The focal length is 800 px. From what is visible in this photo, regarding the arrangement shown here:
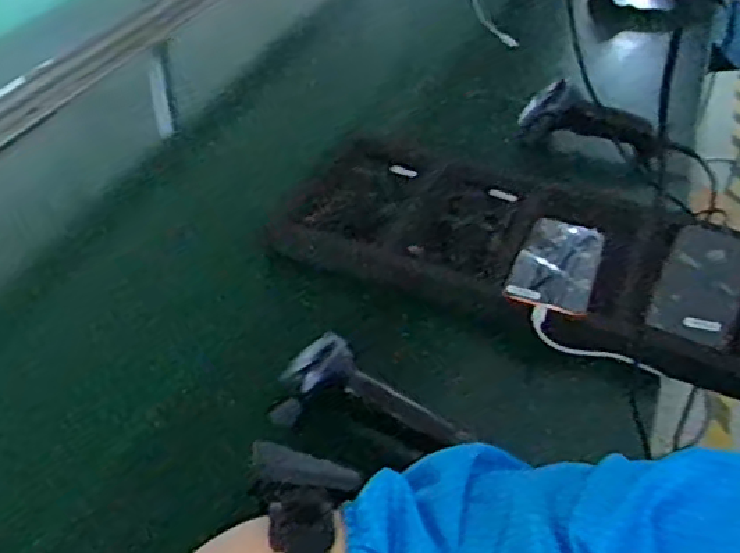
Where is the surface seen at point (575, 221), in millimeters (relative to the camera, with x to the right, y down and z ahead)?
(206, -55, 798)

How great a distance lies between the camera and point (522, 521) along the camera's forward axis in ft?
1.418

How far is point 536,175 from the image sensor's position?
34.02 inches

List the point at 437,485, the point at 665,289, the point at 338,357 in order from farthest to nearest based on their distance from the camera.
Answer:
1. the point at 665,289
2. the point at 338,357
3. the point at 437,485

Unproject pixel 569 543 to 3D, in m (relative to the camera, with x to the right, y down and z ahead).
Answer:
(0.106, 0.143, 0.423)

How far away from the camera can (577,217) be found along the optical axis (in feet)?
2.630

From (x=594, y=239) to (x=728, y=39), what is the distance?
0.903 m

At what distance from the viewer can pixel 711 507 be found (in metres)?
0.386

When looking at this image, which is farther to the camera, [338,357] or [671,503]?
[338,357]

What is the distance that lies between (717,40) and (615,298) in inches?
38.82

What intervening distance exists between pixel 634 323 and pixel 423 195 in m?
0.260

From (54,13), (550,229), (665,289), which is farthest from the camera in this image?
(54,13)

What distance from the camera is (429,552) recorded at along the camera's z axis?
42.4cm

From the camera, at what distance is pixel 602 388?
25.91 inches

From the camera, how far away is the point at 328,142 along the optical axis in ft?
3.288

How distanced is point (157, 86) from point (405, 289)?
156.0 cm

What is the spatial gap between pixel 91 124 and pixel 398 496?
1.885 metres

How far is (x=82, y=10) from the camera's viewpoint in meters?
2.081

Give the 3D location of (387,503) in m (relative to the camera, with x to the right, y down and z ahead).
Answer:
(0.010, 0.125, 0.438)

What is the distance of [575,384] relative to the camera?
66.6 centimetres

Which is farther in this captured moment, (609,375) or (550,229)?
(550,229)

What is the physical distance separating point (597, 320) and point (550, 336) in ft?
0.167

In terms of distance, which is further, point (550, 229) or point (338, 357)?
point (550, 229)
